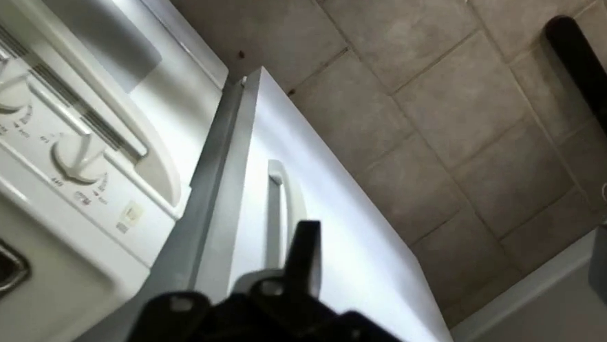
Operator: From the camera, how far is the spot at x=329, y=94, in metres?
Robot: 1.339 m
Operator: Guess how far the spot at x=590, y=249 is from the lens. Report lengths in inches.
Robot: 59.1 in
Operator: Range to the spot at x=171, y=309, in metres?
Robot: 0.107 m
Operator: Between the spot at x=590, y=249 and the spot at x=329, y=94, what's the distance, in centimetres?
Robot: 96.2 cm
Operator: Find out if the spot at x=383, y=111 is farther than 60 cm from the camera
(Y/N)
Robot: Y
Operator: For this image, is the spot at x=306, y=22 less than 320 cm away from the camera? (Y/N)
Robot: Y
